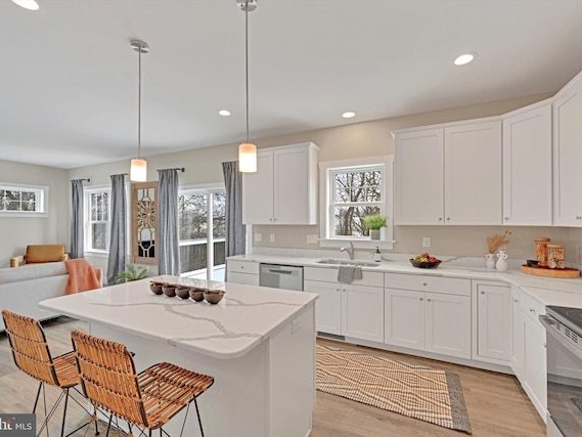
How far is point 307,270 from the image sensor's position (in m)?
3.55

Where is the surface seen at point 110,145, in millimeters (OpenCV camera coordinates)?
(-3104, -1252, 5103)

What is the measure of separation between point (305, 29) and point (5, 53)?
7.73 feet

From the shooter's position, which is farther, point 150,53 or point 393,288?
point 393,288

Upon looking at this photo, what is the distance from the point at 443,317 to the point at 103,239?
682 cm

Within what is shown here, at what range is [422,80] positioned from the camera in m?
2.75

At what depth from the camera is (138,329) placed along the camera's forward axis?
145 centimetres

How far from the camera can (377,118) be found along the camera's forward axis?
12.2 feet

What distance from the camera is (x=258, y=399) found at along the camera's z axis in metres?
1.51

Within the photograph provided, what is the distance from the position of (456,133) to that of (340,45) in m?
1.67

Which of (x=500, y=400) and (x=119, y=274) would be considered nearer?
(x=500, y=400)

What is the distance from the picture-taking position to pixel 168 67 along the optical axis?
8.30ft

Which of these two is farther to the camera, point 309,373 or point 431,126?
point 431,126

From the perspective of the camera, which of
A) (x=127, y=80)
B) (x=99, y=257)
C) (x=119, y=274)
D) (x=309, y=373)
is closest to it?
(x=309, y=373)

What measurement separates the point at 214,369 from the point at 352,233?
2785 millimetres

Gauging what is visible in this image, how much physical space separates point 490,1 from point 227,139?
370cm

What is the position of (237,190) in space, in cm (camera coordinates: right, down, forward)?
(-83, -43, 461)

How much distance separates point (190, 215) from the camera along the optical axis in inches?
216

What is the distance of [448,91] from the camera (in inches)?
117

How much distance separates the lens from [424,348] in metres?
2.95

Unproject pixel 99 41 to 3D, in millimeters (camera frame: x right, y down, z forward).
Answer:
(-1401, -1296, 2168)

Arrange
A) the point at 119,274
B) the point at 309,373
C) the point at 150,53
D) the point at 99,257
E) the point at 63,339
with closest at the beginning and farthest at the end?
the point at 309,373
the point at 150,53
the point at 63,339
the point at 119,274
the point at 99,257

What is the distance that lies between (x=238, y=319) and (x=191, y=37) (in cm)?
196
